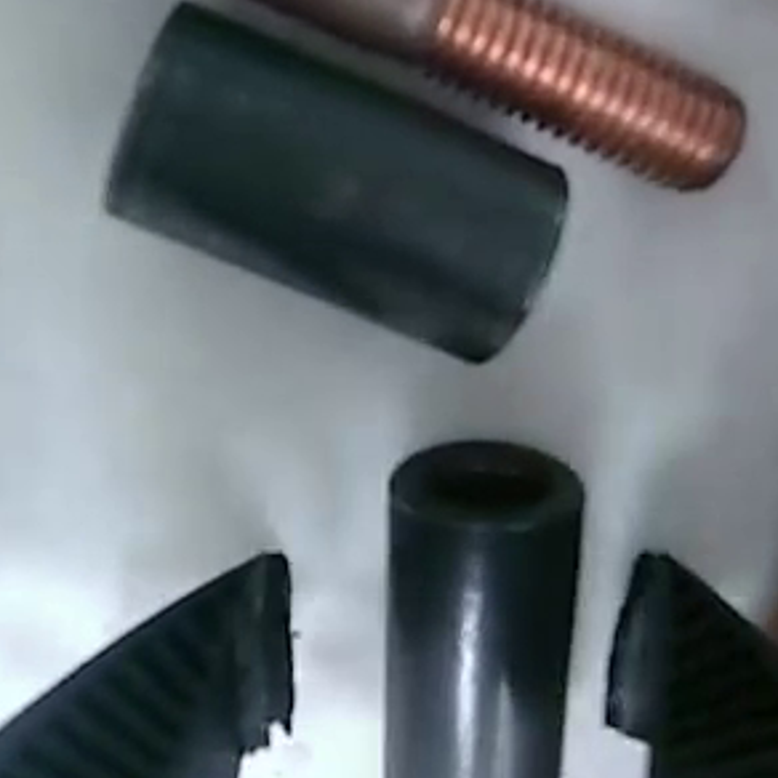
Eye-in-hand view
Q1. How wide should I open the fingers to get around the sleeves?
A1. I'd say 0.8 inches.

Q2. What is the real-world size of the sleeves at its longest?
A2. close to 1.7 inches

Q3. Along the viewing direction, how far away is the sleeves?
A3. It's 4.5 inches away.

